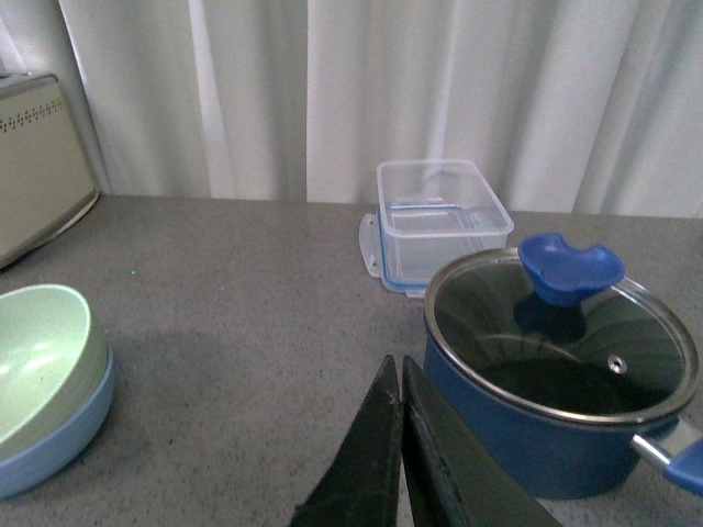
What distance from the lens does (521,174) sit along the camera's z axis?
2.015 feet

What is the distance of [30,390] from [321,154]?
42.8 cm

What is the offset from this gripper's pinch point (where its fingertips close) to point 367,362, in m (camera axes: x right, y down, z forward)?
(0.005, 0.058, 0.276)

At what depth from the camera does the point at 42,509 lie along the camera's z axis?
269mm

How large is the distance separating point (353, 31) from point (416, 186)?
8.59 inches

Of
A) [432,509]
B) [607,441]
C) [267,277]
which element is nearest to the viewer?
[432,509]

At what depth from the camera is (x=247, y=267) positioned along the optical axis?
1.659 feet

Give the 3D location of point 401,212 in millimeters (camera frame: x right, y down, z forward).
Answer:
(70, -79, 616)

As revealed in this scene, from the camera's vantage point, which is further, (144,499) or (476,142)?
(476,142)

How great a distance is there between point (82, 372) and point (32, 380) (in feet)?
0.35

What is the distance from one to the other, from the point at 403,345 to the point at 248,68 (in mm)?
396

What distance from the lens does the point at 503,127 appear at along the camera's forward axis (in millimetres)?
590

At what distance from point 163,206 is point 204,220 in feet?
0.28

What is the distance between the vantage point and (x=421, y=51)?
538 mm

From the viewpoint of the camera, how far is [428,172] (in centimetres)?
62.0

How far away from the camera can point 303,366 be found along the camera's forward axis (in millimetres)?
373

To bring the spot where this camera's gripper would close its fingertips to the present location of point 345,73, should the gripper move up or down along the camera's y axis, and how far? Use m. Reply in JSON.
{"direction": "up", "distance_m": 0.268}

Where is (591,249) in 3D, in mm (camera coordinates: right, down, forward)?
(153, -12, 277)

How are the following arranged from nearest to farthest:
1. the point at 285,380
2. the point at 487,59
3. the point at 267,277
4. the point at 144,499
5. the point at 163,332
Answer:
the point at 144,499, the point at 285,380, the point at 163,332, the point at 267,277, the point at 487,59

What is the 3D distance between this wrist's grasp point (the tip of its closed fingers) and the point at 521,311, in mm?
215

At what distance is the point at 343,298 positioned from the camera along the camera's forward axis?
45.4 cm

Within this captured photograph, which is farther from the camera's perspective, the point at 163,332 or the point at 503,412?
the point at 163,332

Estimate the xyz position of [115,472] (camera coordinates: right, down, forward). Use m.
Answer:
(-0.158, 0.137, 0.290)

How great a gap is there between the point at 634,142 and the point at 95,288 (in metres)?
0.70

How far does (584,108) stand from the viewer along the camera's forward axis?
543mm

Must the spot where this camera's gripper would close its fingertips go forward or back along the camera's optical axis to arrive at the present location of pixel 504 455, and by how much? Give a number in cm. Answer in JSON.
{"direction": "forward", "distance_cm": 15.9}

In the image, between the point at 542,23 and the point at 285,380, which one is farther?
the point at 542,23
